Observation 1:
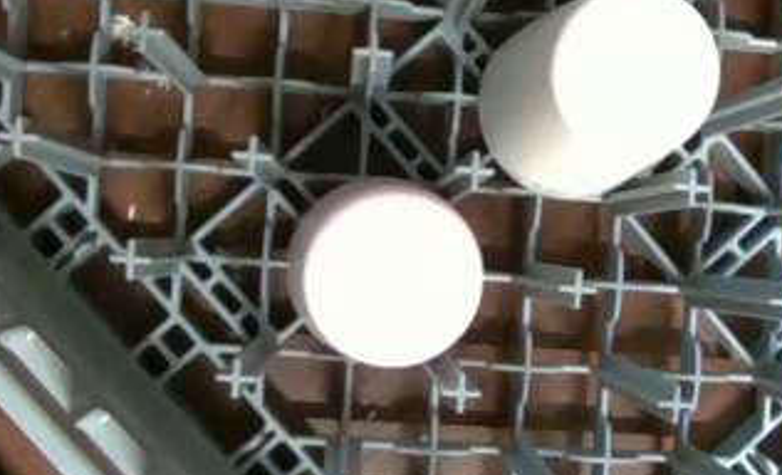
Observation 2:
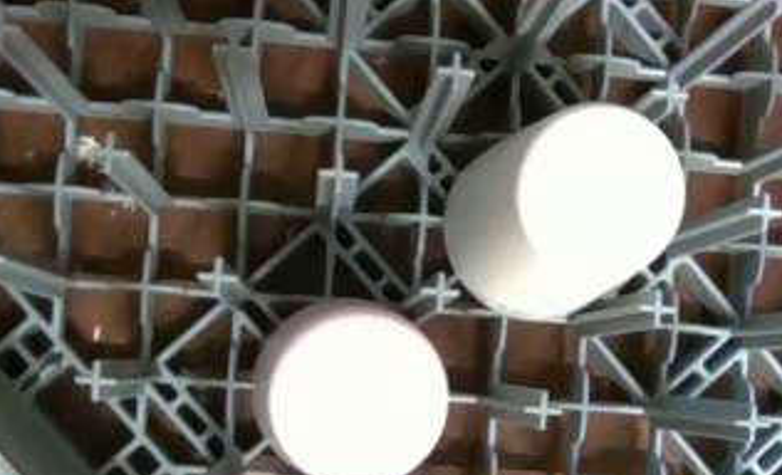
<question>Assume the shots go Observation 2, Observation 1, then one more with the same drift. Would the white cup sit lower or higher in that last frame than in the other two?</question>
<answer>Higher.</answer>
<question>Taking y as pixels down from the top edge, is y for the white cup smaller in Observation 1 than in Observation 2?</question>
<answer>Yes.</answer>
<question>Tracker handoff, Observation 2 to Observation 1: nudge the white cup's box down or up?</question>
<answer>Up.</answer>
